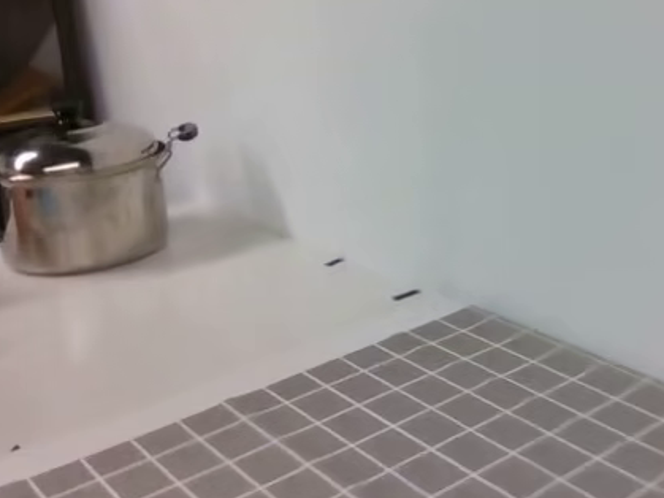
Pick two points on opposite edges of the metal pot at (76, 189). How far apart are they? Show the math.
Physical size ≈ 18.4 cm
Edges: (90, 126), (90, 270)
Size in the image = 270 - 126 = 144 px
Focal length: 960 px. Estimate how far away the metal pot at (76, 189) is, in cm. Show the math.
Distance from the camera = focal length * physical size / size in the image = 960 * 18.4 / 144 = 122.7 cm
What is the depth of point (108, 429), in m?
0.780
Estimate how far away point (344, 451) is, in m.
0.725
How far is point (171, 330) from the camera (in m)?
0.989
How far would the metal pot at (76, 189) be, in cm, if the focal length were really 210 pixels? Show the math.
Distance from the camera = focal length * physical size / size in the image = 210 * 18.4 / 144 = 26.8 cm
